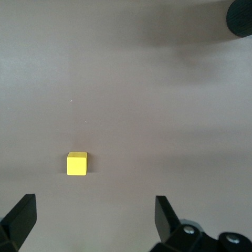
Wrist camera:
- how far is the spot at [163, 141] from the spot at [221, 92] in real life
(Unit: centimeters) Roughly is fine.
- Around 20 cm.
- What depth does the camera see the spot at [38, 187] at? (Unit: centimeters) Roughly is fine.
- Around 57 cm.
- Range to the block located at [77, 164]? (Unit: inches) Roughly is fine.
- Around 20 in.
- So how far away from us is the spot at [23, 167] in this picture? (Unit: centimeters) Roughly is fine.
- Around 56 cm.
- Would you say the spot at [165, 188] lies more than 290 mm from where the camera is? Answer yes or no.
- Yes.
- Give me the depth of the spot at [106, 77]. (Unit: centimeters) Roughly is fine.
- Around 53 cm.
